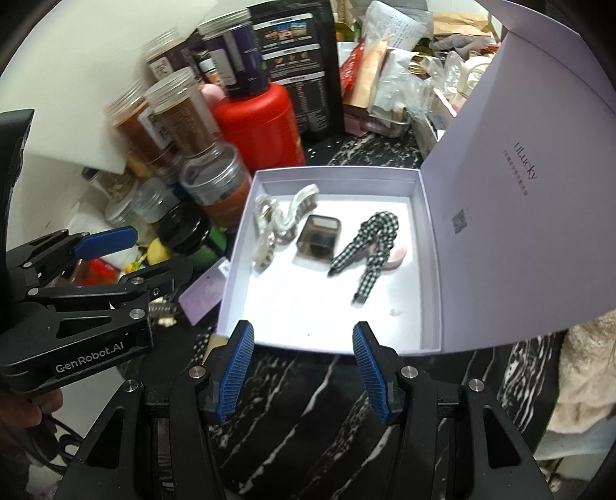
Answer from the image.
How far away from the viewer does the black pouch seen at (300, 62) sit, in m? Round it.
The distance from the camera to the black pouch seen at (300, 62) is 0.25m.

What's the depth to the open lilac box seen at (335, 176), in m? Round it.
Seen from the camera, the open lilac box seen at (335, 176) lies at a depth of 0.30m.

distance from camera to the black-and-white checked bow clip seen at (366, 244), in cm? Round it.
The camera is separated from the black-and-white checked bow clip seen at (366, 244) by 26cm.

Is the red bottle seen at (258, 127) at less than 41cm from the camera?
Yep.

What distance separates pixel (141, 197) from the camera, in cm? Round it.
Along the camera's viewing axis, pixel (141, 197) is 26cm out.

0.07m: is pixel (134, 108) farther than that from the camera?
Yep.

